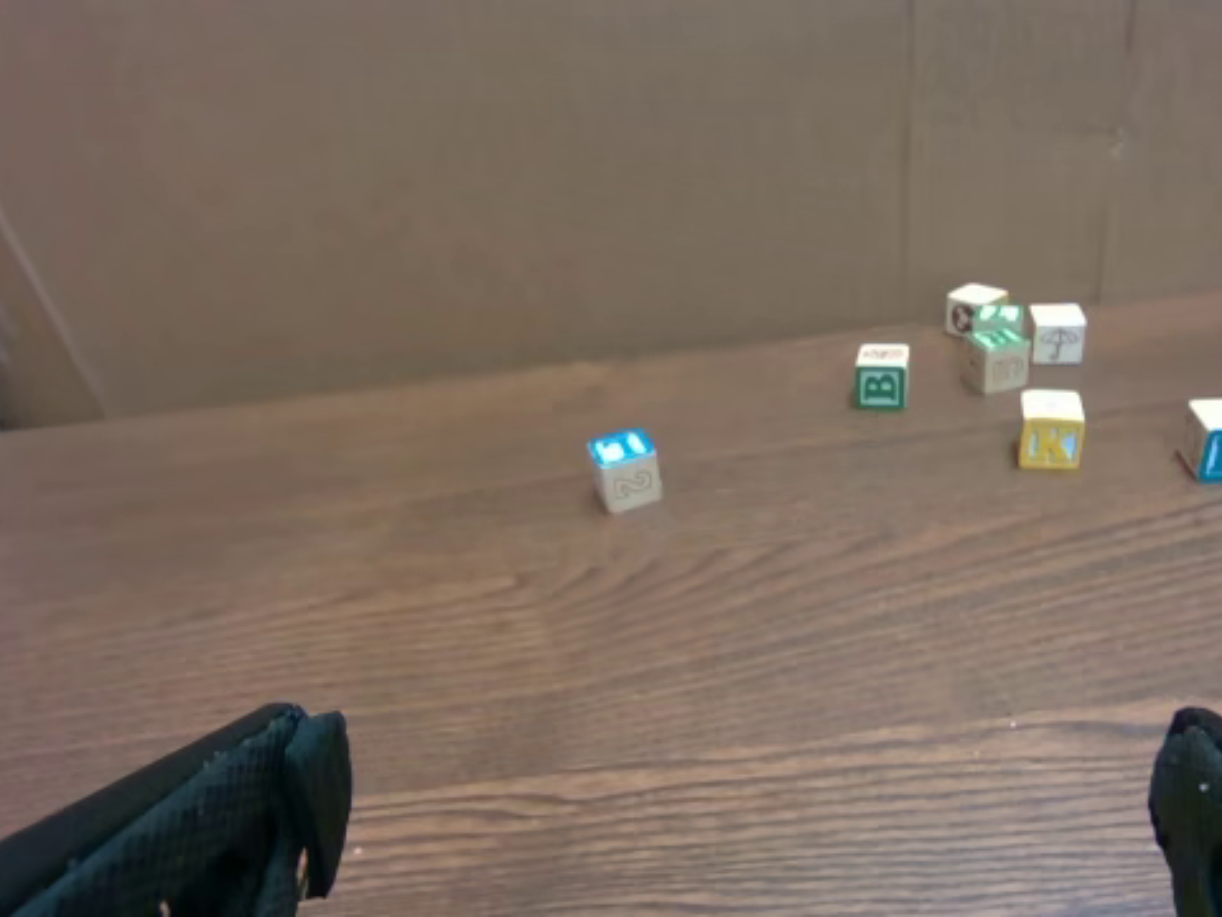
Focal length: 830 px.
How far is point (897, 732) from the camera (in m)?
0.300
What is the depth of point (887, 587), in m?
0.369
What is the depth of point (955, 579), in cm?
36.9
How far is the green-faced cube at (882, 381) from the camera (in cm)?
51.4
